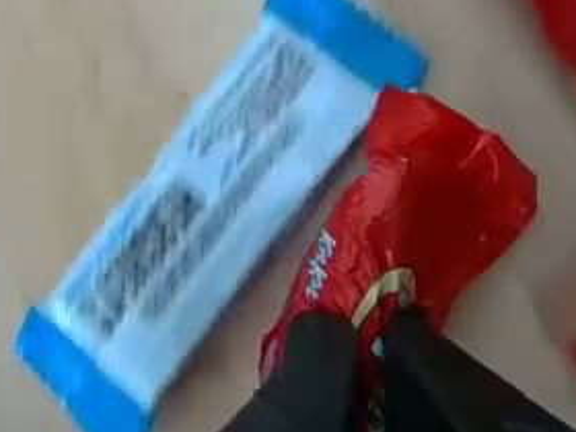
How do the surface at (46, 105) and the surface at (513, 241) compare, which is closer to the camera? surface at (513, 241)
depth from camera for the surface at (324, 163)
Report lengths in cm. Leave out the unit. 12.1
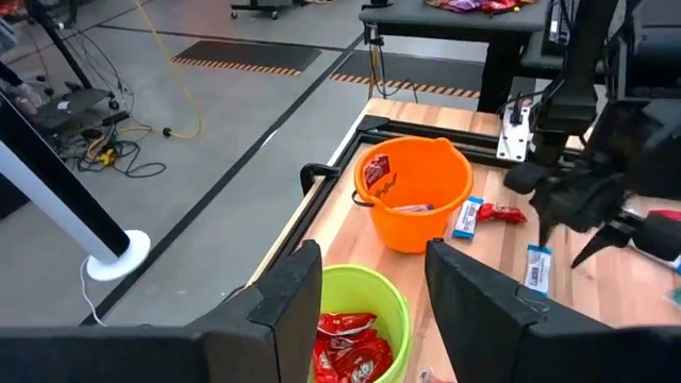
How do the surface at (287, 131) and the surface at (324, 168) compare, which is closer to the camera? surface at (324, 168)
depth from camera for the surface at (549, 133)
Report lengths in cm. Leave out the unit. 59.7
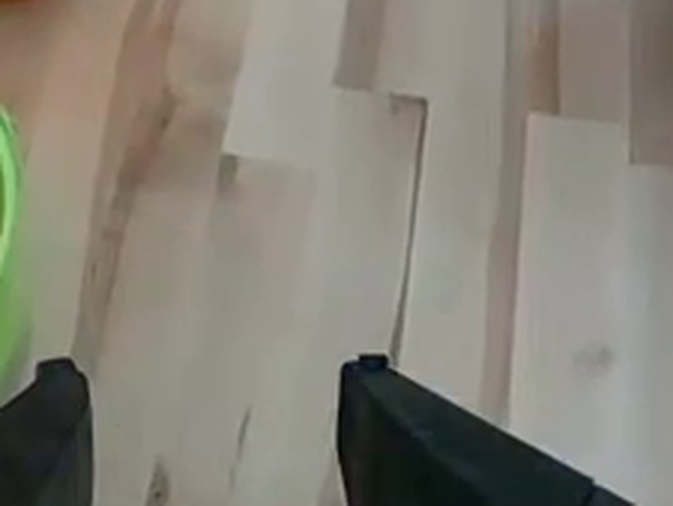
How do the surface at (118, 354) and the surface at (647, 67) compare, which is closer to the camera? surface at (118, 354)
depth from camera for the surface at (632, 7)
Report lengths in cm. Leave out the unit. 48.9
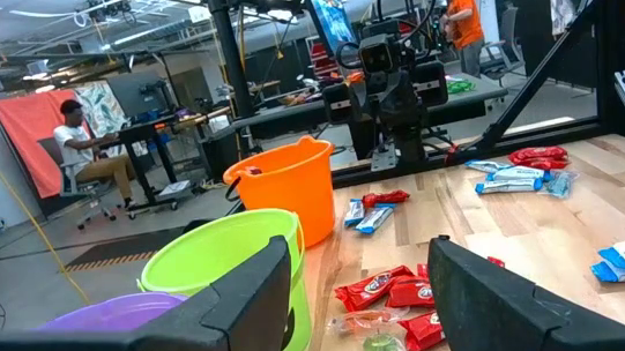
How do the surface at (32, 170) and the surface at (381, 180) compare, which is closer to the camera? surface at (381, 180)
depth from camera for the surface at (88, 251)
Report lengths in cm. Leave out the unit. 367.2
